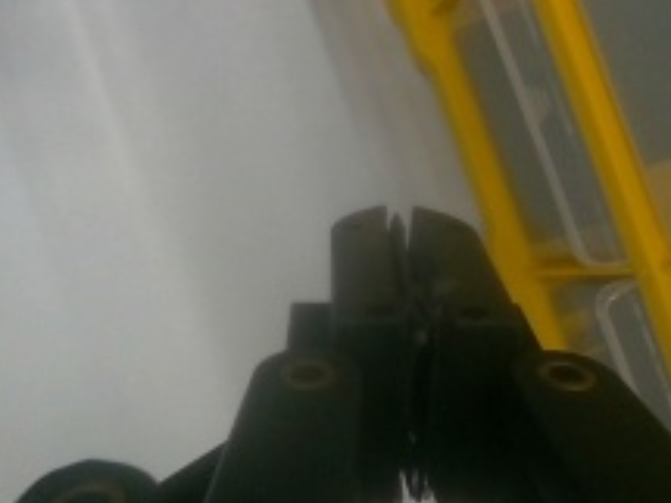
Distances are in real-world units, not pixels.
(1) Please estimate how far the spot at (104, 104) lies from the spot at (622, 176). Answer in a sentence.
Solution: It comes to 216 millimeters.
(2) Of the spot at (248, 64) and the spot at (660, 148), which sits deeper in the scene? Answer in a sentence.
Solution: My answer is the spot at (248, 64).
(3) Camera-to-spot at (104, 104) range? Answer in a sentence.
Solution: The depth is 298 millimeters.
